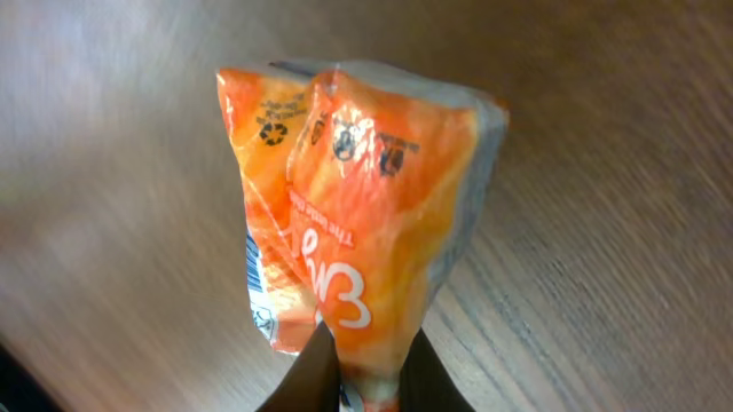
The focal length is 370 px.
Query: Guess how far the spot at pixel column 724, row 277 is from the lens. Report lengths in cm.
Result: 10.9
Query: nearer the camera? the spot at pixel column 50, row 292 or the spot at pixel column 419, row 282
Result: spot at pixel column 419, row 282
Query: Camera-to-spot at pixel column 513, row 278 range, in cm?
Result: 13.0
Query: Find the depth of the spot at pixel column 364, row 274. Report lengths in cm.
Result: 6.2
